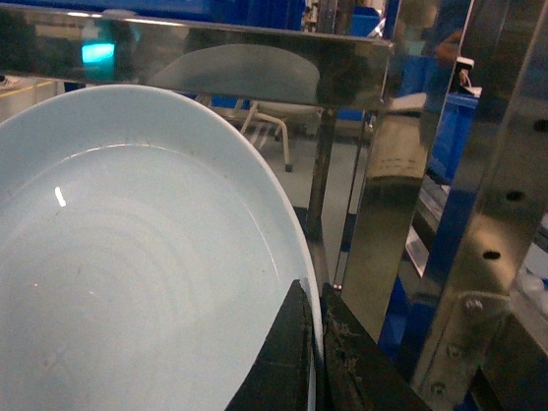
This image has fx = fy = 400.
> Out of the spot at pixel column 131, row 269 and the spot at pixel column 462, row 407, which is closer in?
the spot at pixel column 131, row 269
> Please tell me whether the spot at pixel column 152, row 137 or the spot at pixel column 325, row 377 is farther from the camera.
the spot at pixel column 152, row 137
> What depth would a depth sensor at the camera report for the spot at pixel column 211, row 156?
12.3 centimetres
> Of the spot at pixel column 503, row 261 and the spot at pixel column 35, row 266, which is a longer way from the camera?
the spot at pixel column 503, row 261
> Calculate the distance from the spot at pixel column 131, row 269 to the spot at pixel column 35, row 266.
3.9 centimetres
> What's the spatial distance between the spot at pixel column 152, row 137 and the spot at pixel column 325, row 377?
9.5 centimetres
